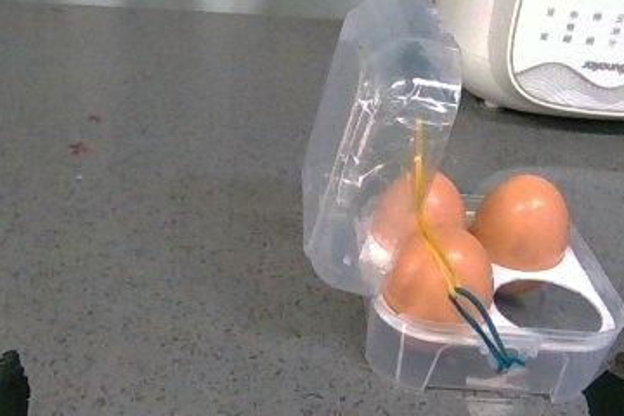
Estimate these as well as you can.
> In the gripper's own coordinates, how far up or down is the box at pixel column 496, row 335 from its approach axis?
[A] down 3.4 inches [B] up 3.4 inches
A
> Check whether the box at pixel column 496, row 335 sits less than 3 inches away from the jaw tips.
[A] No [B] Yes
A
